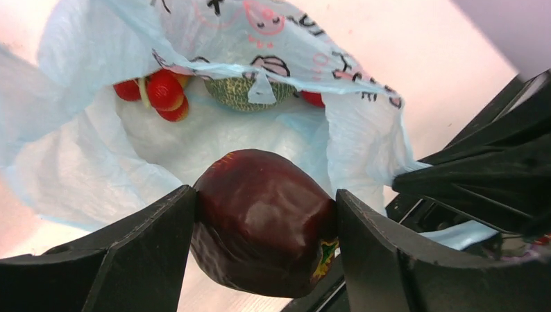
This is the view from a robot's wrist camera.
<question>Check whether pixel column 443, row 52 lies at a greater depth than pixel column 40, row 206.</question>
<answer>yep</answer>
<question>From pixel column 40, row 206, how far is pixel column 116, row 95? A rough figure will do.</question>
<answer>6 inches</answer>
<question>Depth to pixel column 116, row 95, please. A rough figure will do.</question>
<answer>About 14 inches from the camera.</answer>
